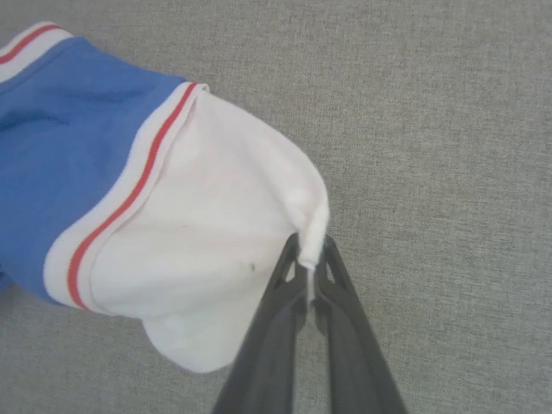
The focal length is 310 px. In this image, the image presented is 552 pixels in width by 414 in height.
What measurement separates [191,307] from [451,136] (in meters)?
0.14

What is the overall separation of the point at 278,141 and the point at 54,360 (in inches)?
6.65

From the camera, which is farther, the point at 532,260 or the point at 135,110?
the point at 135,110

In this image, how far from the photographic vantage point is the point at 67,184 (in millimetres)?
155

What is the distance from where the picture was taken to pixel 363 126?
152mm

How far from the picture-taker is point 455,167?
0.14 m

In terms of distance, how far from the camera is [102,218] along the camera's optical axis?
0.14 m

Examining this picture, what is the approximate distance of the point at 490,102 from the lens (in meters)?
0.14

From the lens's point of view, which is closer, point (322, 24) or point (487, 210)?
point (487, 210)

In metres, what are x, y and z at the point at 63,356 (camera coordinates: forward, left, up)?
(0.170, 0.114, -0.081)

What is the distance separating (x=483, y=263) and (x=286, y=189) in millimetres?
96

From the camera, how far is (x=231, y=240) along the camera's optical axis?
0.12m

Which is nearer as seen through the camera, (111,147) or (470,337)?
(470,337)

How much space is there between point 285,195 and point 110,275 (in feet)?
0.25

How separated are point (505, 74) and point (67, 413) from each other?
28.3 centimetres

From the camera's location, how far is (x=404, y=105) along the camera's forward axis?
0.489 feet

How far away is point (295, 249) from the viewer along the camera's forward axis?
3.82 inches

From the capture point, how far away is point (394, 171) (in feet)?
0.48

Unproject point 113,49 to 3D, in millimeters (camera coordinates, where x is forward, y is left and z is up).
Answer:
(190, 95, 93)

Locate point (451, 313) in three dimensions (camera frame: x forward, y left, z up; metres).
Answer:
(0.133, -0.080, -0.048)

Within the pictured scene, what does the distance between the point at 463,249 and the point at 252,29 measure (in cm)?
15.8
